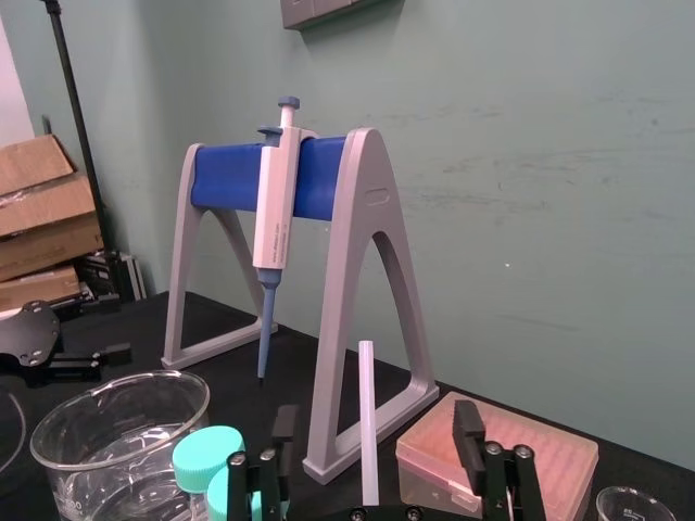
Question: For the log: distance between the surface at 678,313 and the surface at 67,103 (cm)? No need to be exact. Tell me briefly.
Answer: About 216cm apart.

Question: Which is more close to camera, the surface at 373,305 or the surface at 337,388? Tell me briefly.
Answer: The surface at 337,388.

Question: Where along the depth axis is the surface at 124,224, counting from the camera (cm)? No need to be exact. Tell me briefly.
Answer: The camera is 165cm from the surface at 124,224.

